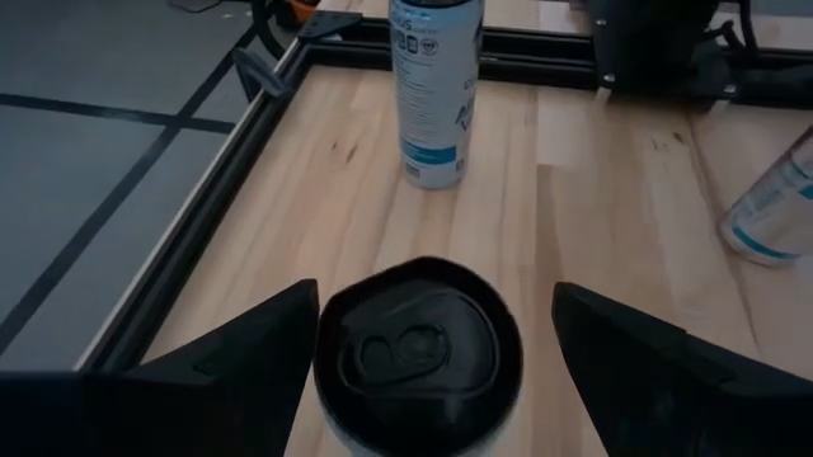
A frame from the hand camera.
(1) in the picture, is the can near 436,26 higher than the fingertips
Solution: yes
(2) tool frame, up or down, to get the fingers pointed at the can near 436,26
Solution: up
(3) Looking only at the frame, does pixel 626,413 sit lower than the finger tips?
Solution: yes
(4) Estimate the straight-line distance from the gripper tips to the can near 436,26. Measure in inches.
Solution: 7.1 in
